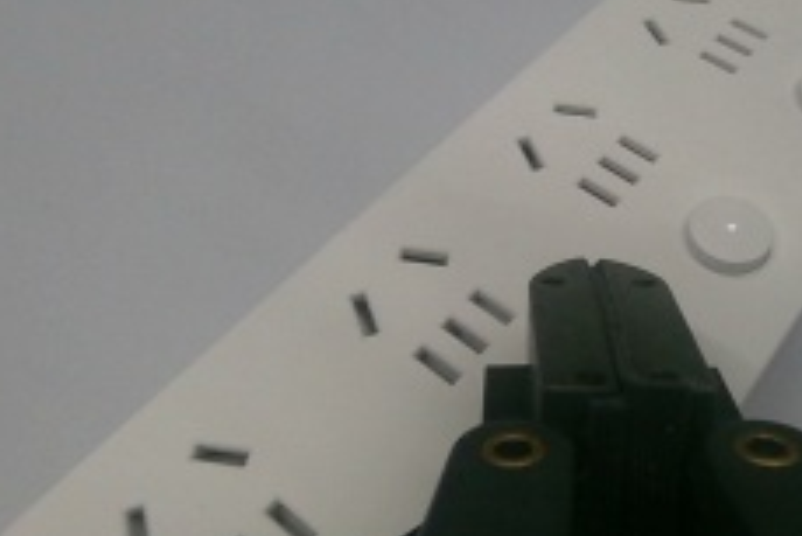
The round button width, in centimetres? 1.4
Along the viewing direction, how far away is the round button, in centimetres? 12.6
